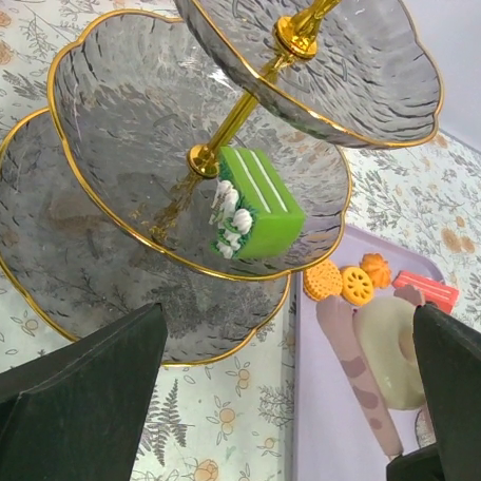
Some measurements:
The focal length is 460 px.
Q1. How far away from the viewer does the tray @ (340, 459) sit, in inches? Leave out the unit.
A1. 15.5

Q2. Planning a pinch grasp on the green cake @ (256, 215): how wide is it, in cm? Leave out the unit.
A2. 5.1

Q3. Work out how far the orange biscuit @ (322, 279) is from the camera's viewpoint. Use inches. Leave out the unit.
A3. 18.1

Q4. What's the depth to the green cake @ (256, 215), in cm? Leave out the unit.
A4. 23.9

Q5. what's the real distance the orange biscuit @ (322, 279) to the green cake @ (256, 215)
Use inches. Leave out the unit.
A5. 9.0

